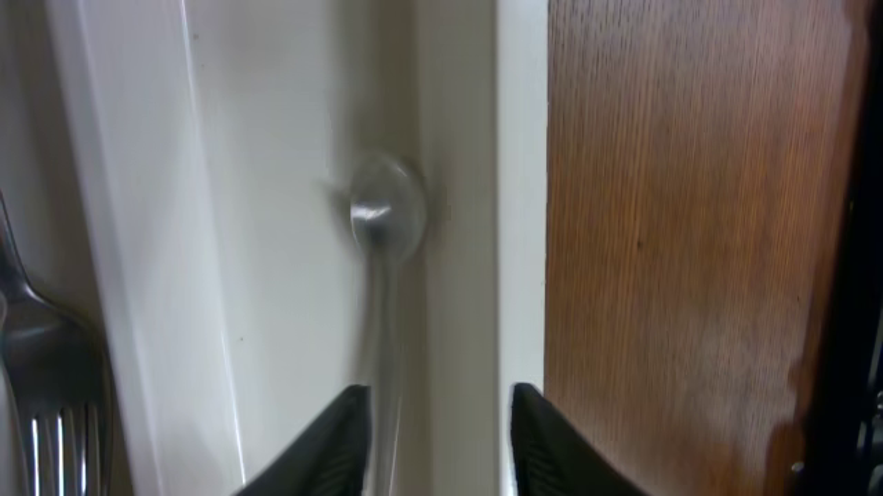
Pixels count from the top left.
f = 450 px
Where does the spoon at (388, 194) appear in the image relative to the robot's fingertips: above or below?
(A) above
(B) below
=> A
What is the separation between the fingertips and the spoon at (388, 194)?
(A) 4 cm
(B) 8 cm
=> B
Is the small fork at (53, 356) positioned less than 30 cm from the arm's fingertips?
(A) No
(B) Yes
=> B
